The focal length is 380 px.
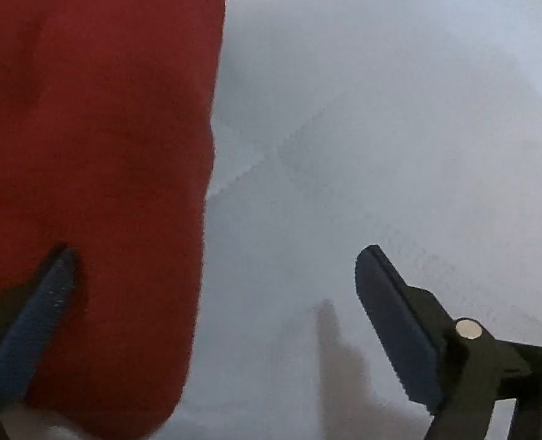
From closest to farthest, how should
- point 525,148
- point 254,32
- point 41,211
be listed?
point 41,211
point 525,148
point 254,32

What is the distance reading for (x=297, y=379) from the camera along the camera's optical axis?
12.9 centimetres

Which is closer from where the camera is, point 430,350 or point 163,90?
point 430,350

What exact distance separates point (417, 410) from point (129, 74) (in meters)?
0.17

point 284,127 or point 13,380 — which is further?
point 284,127

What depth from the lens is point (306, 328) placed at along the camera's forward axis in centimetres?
14.0

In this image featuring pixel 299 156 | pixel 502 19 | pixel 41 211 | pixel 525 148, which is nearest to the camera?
pixel 41 211

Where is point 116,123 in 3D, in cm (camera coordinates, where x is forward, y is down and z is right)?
(11.5, -3.1, -5.0)

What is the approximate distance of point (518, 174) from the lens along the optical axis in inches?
7.95

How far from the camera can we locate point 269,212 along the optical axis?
16.7 cm

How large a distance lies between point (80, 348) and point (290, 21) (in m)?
0.26

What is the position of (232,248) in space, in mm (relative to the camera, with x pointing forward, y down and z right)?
(155, 12, -16)

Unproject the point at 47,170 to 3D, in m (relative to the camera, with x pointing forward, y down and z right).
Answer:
(0.109, -0.014, -0.073)

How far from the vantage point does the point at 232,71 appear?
22.2 centimetres

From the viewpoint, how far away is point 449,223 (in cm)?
17.6

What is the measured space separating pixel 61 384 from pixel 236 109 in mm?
162

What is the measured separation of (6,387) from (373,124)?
20.8 centimetres

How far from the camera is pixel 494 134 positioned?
0.22m

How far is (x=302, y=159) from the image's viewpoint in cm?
18.6

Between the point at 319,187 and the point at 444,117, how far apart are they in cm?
11.1

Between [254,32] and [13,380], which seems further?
[254,32]

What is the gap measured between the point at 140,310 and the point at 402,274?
108 millimetres

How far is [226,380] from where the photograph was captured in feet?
0.41
